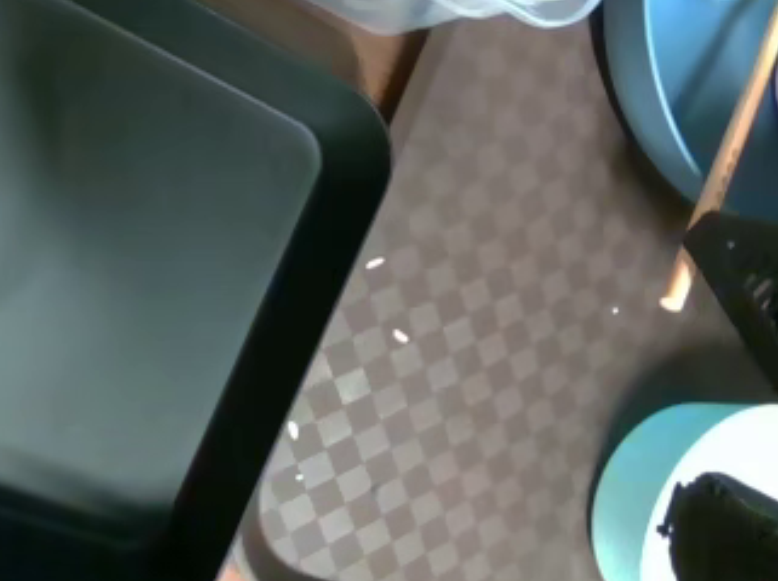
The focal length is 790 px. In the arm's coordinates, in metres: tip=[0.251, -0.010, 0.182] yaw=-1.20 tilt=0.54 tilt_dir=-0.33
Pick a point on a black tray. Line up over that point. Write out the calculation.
Black tray: at (27, 187)
Going straight down, the gripper lands at: (97, 308)
Gap right in the picture ~ -0.024 m
Gap up in the picture ~ 0.041 m
Picture right, in the arm's axes = (cos(yaw), sin(yaw)) = (cos(-1.20), sin(-1.20)) = (0.362, -0.932)
Picture up, in the arm's axes = (-sin(yaw), cos(yaw)) = (0.932, 0.362)
Move = gap right * picture right + gap up * picture up = -0.024 * (0.362, -0.932) + 0.041 * (0.932, 0.362) = (0.030, 0.037) m
Target = tip + move = (0.251, -0.010) + (0.030, 0.037) = (0.281, 0.027) m
Length of the move = sqrt(0.030**2 + 0.037**2) = 0.048 m
Lined up to begin with (within 0.02 m)? 0.048 >= 0.02, so no
